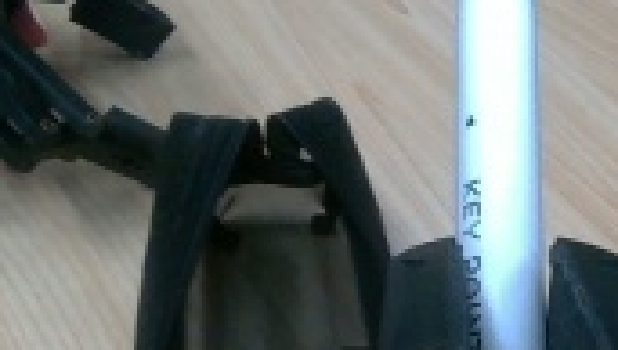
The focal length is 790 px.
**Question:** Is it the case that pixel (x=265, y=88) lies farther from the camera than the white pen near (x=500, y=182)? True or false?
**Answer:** true

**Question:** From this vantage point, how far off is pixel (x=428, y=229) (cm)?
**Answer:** 32.3

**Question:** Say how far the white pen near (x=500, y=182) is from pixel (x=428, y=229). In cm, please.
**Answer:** 22.1

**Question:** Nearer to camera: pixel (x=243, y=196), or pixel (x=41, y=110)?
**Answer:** pixel (x=41, y=110)

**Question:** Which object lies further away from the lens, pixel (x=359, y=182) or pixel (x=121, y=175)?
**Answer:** pixel (x=121, y=175)

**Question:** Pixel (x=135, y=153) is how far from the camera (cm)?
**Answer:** 30.6

